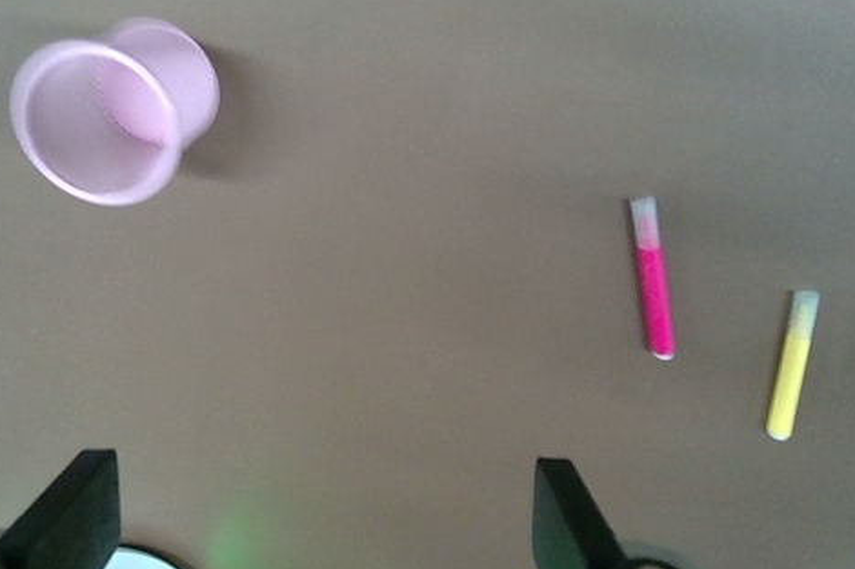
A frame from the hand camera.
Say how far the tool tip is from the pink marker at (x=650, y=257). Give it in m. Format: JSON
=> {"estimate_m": 0.391}
